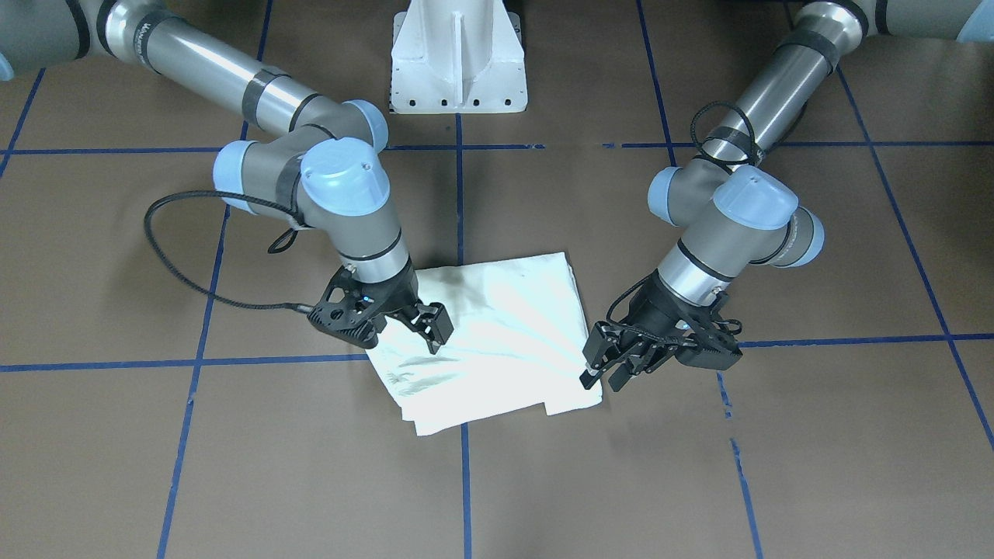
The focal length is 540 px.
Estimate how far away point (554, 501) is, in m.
0.750
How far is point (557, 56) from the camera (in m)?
1.111
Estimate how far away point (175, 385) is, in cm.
79.2
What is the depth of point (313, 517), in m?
0.728
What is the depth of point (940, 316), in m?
0.893
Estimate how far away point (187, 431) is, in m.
0.769
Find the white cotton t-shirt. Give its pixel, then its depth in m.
(519, 326), 0.823 m
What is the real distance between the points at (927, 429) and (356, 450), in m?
0.855
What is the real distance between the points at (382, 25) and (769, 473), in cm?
108.8
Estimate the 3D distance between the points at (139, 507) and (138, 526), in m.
0.025
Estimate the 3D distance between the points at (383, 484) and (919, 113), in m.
1.237
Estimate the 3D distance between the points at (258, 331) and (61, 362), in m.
0.283
